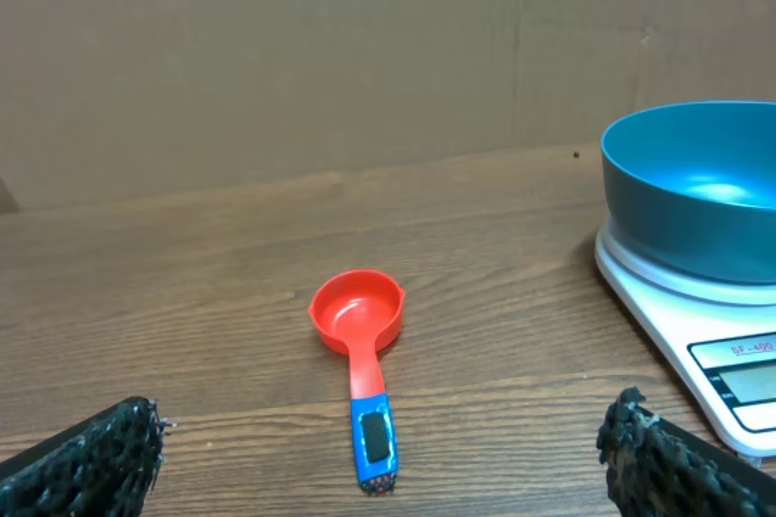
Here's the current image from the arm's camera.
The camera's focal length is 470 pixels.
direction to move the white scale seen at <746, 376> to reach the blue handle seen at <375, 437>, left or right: left
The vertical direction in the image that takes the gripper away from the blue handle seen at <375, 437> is up.
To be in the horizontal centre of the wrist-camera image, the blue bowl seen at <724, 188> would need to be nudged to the left.
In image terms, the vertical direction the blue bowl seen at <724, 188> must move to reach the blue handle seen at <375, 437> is down.
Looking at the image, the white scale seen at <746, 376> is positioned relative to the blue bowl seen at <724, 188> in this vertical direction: down.
